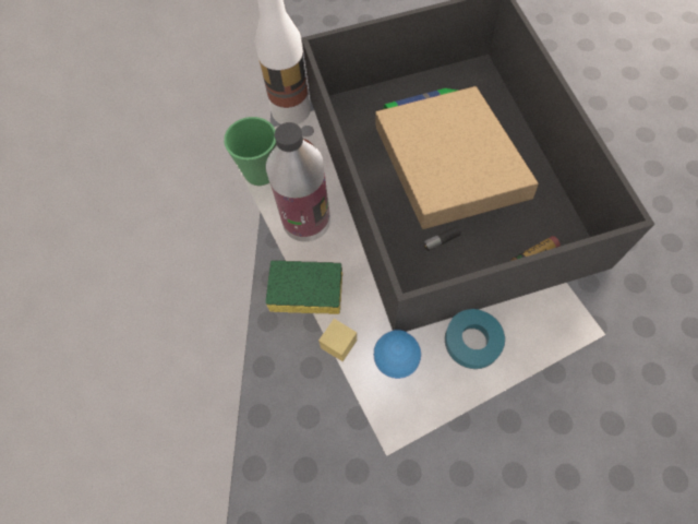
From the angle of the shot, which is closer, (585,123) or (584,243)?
(584,243)

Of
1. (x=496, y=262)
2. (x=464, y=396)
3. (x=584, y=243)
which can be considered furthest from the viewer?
(x=496, y=262)

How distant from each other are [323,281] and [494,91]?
0.41 meters

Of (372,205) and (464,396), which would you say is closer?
(464,396)

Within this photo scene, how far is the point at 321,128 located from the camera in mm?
824

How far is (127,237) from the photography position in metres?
1.82

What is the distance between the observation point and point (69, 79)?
2116 mm

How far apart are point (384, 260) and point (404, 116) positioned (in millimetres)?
221

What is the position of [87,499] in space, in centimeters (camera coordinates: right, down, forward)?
(-70.0, 63.6, 148.3)

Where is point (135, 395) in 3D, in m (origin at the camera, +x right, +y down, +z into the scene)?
(-0.615, 0.385, 1.596)

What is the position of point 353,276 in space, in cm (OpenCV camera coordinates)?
(0.6, 1.9, 72.9)

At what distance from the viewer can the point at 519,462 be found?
628 mm

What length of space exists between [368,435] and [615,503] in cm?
28.0

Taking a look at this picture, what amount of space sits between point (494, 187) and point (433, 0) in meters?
0.47

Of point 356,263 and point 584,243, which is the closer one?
point 584,243

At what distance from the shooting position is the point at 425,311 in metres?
0.65

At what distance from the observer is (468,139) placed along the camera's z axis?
68.9 centimetres

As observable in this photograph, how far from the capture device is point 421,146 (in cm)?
68.7

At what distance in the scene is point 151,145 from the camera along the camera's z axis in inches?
77.55

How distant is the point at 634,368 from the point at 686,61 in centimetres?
51.8

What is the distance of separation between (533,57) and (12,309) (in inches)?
66.01

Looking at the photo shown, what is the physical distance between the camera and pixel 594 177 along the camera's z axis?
2.257ft

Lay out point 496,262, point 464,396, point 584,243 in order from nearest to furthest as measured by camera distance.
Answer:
1. point 584,243
2. point 464,396
3. point 496,262
